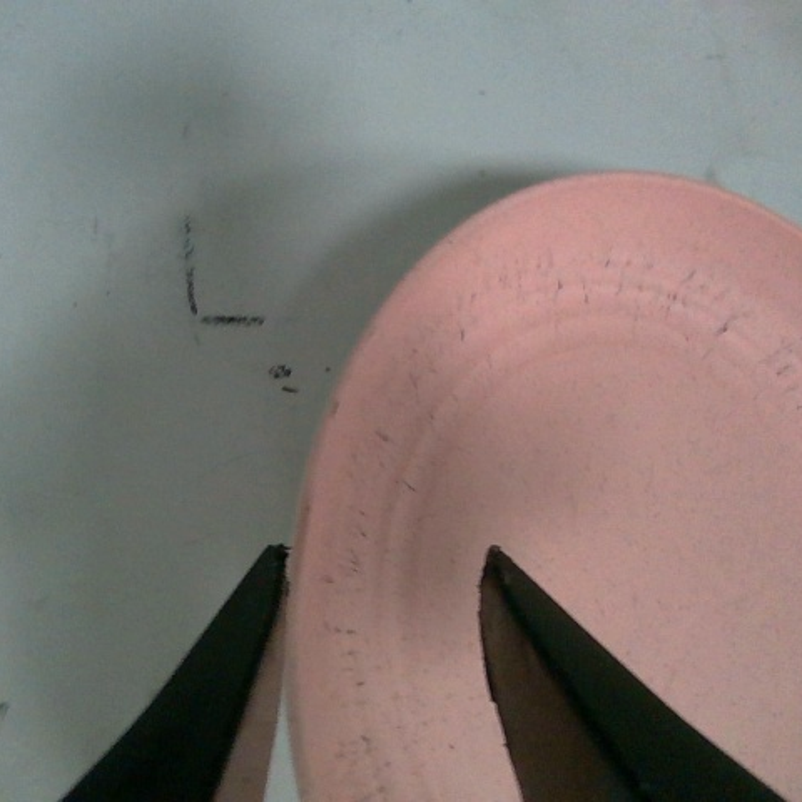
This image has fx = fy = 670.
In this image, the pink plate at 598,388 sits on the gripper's right.
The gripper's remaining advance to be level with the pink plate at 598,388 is 90 millimetres.
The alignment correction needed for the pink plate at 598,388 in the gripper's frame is 74 millimetres right and 20 millimetres down.
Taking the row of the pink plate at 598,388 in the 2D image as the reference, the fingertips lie below it.
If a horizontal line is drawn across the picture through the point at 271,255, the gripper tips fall below it.
